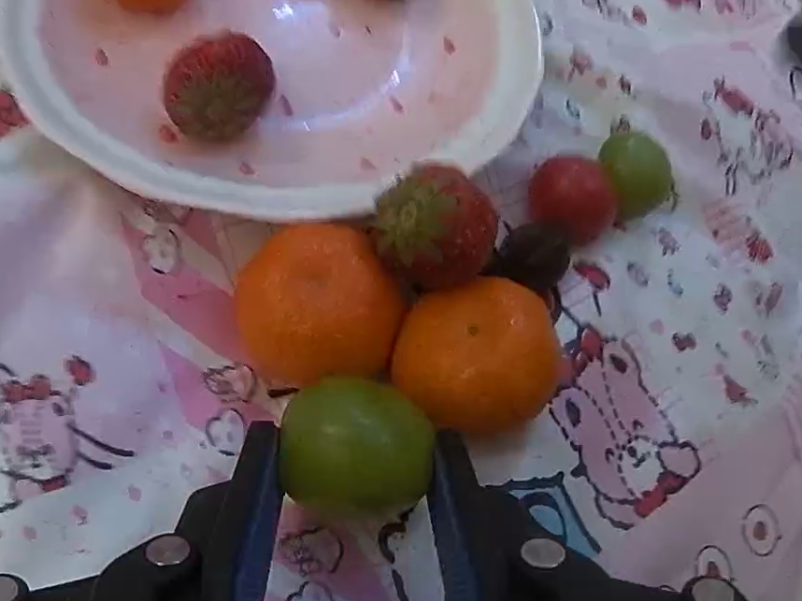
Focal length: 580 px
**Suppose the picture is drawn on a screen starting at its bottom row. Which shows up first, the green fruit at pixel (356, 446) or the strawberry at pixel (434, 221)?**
the green fruit

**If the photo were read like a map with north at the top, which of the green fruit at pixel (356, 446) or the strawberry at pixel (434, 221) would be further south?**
the green fruit

